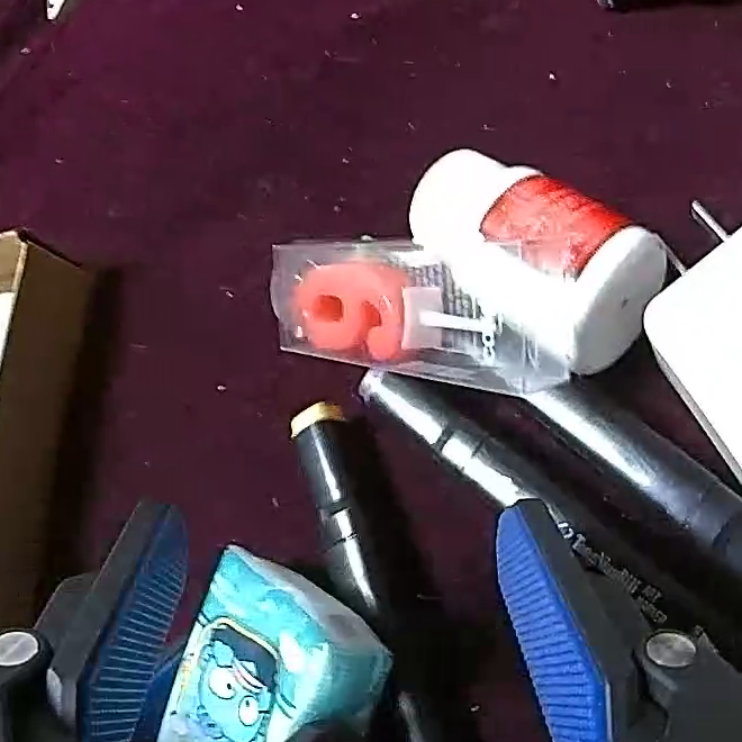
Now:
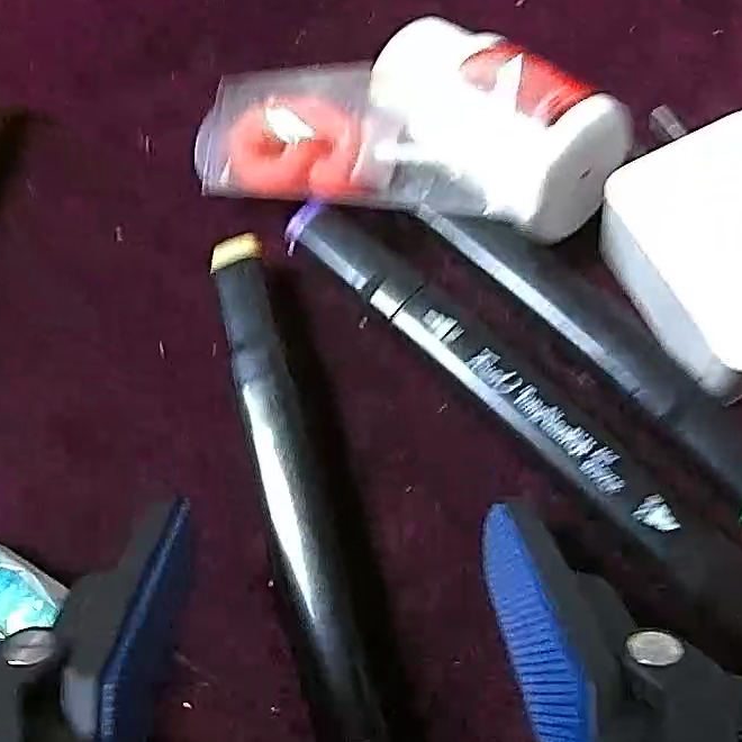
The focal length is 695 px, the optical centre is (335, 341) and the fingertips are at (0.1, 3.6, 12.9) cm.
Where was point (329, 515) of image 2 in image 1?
[412, 630]
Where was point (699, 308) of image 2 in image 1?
[737, 442]
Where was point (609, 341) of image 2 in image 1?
[658, 471]
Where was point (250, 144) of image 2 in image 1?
[314, 305]
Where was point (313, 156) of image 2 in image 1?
[367, 324]
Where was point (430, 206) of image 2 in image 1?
[478, 359]
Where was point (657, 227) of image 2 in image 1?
[694, 361]
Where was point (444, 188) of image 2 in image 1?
[489, 343]
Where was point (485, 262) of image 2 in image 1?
[537, 400]
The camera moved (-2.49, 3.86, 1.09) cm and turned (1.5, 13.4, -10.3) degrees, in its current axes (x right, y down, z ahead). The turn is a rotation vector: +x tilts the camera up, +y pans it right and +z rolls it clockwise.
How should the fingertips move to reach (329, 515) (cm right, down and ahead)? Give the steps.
Same point in image 1: (412, 630)
Lens distortion: too large to triangulate
Depth ≈ 13.0 cm
Right of the camera = (x − centre x) × depth / focal length = (329 − 335) × 13.0 / 695 = -0.1 cm
Down from the camera = (y − centre y) × depth / focal length = (515 − 341) × 13.0 / 695 = 3.3 cm
From the fingertips = (right, down, depth) − fingertips = (-0.1, 3.3, 13.0) − (0.1, 3.6, 12.9) = (-0.2, -0.3, 0.1) cm
Between the fingers? yes
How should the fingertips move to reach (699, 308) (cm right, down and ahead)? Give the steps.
Same point in image 1: (737, 442)
Lens distortion: too large to triangulate
Depth ≈ 11.5 cm
Right of the camera ≈ 6.7 cm
Down from the camera ≈ -0.6 cm
From the fingertips = (right, down, depth) − fingertips = (6.7, -0.6, 11.5) − (0.1, 3.6, 12.9) = (6.6, -4.2, -1.4) cm
Between the fingers? no
